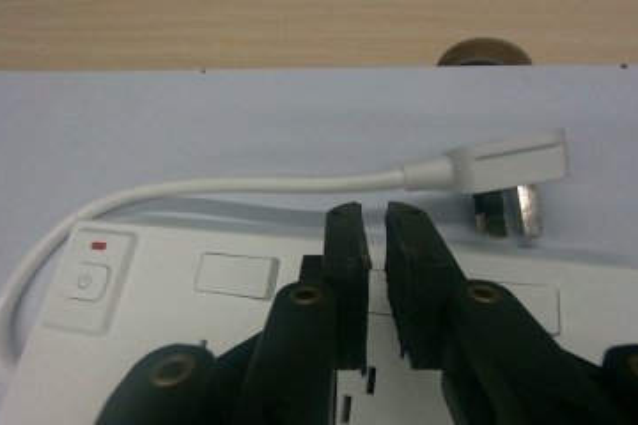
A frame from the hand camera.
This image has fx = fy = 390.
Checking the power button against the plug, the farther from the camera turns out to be the power button.
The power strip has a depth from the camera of 14 centimeters.
